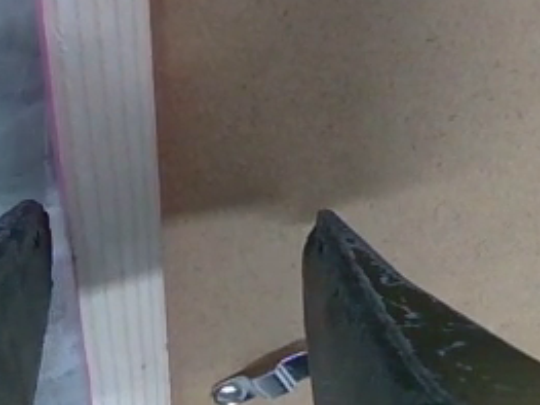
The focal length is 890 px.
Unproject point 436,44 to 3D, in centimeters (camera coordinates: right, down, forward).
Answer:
(2.8, -2.7, 15.0)

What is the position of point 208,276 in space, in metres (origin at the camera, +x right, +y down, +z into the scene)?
(-0.012, 0.013, 0.166)

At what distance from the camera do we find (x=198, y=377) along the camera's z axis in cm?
18.1

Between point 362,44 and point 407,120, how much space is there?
1.8cm

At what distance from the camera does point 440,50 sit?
0.15m

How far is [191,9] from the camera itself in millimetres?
135

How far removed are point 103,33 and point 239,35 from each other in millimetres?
22

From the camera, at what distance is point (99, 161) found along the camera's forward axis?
0.480ft

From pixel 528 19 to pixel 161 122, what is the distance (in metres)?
0.07

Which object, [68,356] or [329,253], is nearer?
[329,253]

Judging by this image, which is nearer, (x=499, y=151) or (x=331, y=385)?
(x=331, y=385)

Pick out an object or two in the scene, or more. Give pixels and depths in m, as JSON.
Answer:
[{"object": "small metal clip", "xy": [259, 381], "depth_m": 0.185}]

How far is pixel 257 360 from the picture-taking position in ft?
0.60

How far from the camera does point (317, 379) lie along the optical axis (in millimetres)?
126

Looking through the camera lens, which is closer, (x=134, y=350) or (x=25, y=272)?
(x=25, y=272)

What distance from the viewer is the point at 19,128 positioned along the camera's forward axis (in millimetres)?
145

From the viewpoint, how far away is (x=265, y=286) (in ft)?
0.56

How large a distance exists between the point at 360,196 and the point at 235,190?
2.4cm
